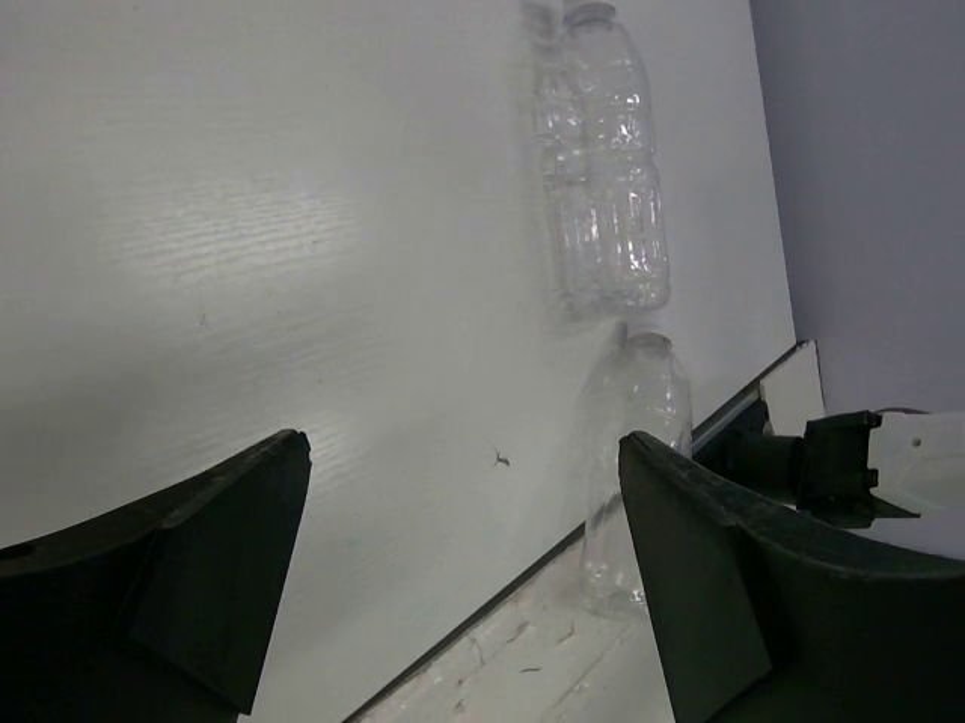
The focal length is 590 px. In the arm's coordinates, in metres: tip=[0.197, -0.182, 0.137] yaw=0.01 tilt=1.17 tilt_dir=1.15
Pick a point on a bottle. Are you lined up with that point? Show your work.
Bottle: at (614, 267)
Where the gripper would land if lowered vertically: (254, 433)
Gap right in the picture: about 0.204 m
Gap up in the picture: about 0.099 m
Picture right, in the arm's axes = (cos(yaw), sin(yaw)) = (cos(0.01), sin(0.01)) = (1.000, 0.010)
Picture up, in the arm's axes = (-sin(yaw), cos(yaw)) = (-0.010, 1.000)
Move = gap right * picture right + gap up * picture up = 0.204 * (1.000, 0.010) + 0.099 * (-0.010, 1.000) = (0.203, 0.101) m
Goal = tip + move = (0.197, -0.182) + (0.203, 0.101) = (0.400, -0.081) m
Length of the move = sqrt(0.203^2 + 0.101^2) = 0.227 m
Lined up (within 0.02 m)? 0.227 >= 0.02, so no
